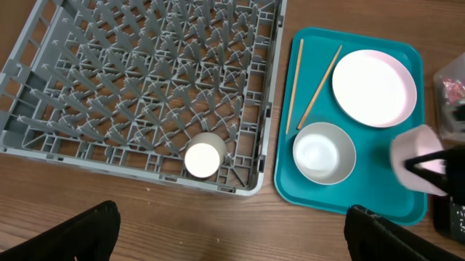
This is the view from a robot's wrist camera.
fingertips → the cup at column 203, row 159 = 11.1 in
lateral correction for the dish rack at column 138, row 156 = Left
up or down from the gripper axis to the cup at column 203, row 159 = Down
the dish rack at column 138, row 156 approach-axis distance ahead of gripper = 13.0 in
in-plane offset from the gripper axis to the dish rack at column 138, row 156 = 7.5 in left, 7.2 in down
